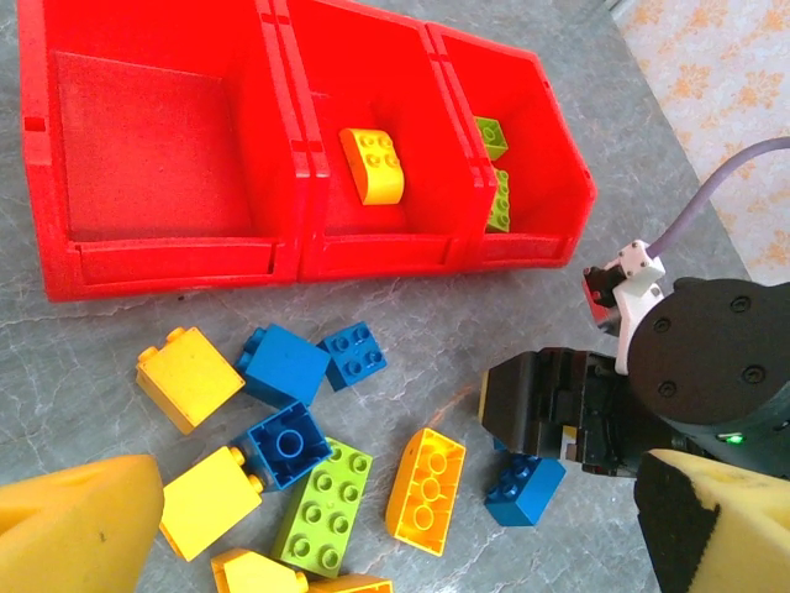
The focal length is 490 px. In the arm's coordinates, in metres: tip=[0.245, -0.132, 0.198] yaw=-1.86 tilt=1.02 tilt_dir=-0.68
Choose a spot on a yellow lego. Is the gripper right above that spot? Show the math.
Yellow lego: pixel (188, 377)
Spot straight below the gripper: (218, 510)
Gap right in the picture ≈ -0.022 m
Gap up in the picture ≈ 0.058 m
Picture right, in the arm's axes = (cos(yaw), sin(yaw)) = (cos(-1.86), sin(-1.86)) = (-0.285, -0.958)
Picture up, in the arm's axes = (-sin(yaw), cos(yaw)) = (0.958, -0.285)
Move = gap right × picture right + gap up × picture up = -0.022 × (-0.285, -0.958) + 0.058 × (0.958, -0.285) = (0.062, 0.005) m
Target = tip + move = (0.245, -0.132) + (0.062, 0.005) = (0.307, -0.127) m
Distance to move = √(0.062² + 0.005²) = 0.062 m
Lined up (within 0.02 m)? 0.062 ≥ 0.02, so no
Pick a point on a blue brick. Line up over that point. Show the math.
Blue brick: pixel (354, 352)
Spot straight below the gripper: (218, 510)
Gap right in the picture ≈ 0.070 m
Gap up in the picture ≈ 0.090 m
Picture right, in the arm's axes = (cos(yaw), sin(yaw)) = (cos(-1.86), sin(-1.86)) = (-0.285, -0.958)
Picture up, in the arm's axes = (-sin(yaw), cos(yaw)) = (0.958, -0.285)
Move = gap right × picture right + gap up × picture up = 0.070 × (-0.285, -0.958) + 0.090 × (0.958, -0.285) = (0.066, -0.093) m
Target = tip + move = (0.245, -0.132) + (0.066, -0.093) = (0.311, -0.225) m
Distance to move = √(0.066² + (-0.093)²) = 0.114 m
Lined up before moving (within 0.02 m)? 0.114 ≥ 0.02, so no
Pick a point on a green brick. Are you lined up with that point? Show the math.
Green brick: pixel (311, 542)
Spot straight below the gripper: (218, 510)
Gap right in the picture ≈ 0.050 m
Gap up in the picture ≈ -0.013 m
Picture right, in the arm's axes = (cos(yaw), sin(yaw)) = (cos(-1.86), sin(-1.86)) = (-0.285, -0.958)
Picture up, in the arm's axes = (-sin(yaw), cos(yaw)) = (0.958, -0.285)
Move = gap right × picture right + gap up × picture up = 0.050 × (-0.285, -0.958) + (-0.013) × (0.958, -0.285) = (-0.027, -0.044) m
Target = tip + move = (0.245, -0.132) + (-0.027, -0.044) = (0.218, -0.176) m
Distance to move = √((-0.027)² + (-0.044)²) = 0.052 m
Lined up (within 0.02 m)? 0.052 ≥ 0.02, so no
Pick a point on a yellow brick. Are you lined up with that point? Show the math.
Yellow brick: pixel (374, 163)
Spot straight below the gripper: (218, 510)
Gap right in the picture ≈ 0.078 m
Gap up in the picture ≈ 0.233 m
Picture right, in the arm's axes = (cos(yaw), sin(yaw)) = (cos(-1.86), sin(-1.86)) = (-0.285, -0.958)
Picture up, in the arm's axes = (-sin(yaw), cos(yaw)) = (0.958, -0.285)
Move = gap right × picture right + gap up × picture up = 0.078 × (-0.285, -0.958) + 0.233 × (0.958, -0.285) = (0.201, -0.141) m
Target = tip + move = (0.245, -0.132) + (0.201, -0.141) = (0.446, -0.273) m
Distance to move = √(0.201² + (-0.141)²) = 0.246 m
Lined up (within 0.02 m)? 0.246 ≥ 0.02, so no
